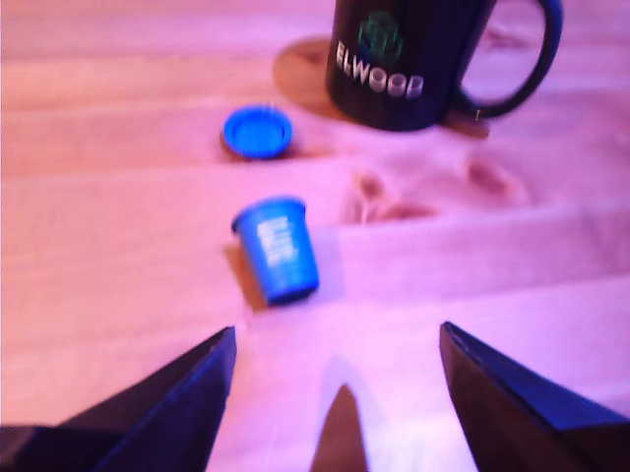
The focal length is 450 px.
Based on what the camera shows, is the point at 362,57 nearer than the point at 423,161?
Yes

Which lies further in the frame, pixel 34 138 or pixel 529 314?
pixel 34 138

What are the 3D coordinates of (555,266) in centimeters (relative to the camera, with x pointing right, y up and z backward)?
(11.8, -1.5, -22.0)

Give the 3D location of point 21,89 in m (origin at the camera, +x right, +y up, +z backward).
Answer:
(-0.162, 0.081, -0.248)

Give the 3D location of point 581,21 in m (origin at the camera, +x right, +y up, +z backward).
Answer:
(0.213, 0.172, -0.357)

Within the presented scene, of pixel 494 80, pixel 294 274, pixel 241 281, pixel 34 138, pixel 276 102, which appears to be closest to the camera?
pixel 294 274

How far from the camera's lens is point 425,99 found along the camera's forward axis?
0.245 m

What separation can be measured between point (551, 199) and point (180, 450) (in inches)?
8.94

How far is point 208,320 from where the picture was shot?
18.7 centimetres

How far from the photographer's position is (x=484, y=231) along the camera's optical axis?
228 millimetres

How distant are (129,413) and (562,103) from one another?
31.1 cm

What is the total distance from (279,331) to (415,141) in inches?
5.55

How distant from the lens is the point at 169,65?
0.897ft

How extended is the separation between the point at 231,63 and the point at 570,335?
239 millimetres

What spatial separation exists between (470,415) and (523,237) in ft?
0.472

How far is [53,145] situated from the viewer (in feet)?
0.753

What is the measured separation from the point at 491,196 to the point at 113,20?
0.854 feet

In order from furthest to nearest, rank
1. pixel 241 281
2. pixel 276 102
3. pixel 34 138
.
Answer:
1. pixel 276 102
2. pixel 34 138
3. pixel 241 281

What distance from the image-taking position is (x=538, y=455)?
0.267ft

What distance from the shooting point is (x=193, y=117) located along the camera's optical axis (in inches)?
9.90

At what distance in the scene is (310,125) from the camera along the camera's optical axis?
259 mm

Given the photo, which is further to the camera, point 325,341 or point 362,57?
point 362,57

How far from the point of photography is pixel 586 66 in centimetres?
32.2
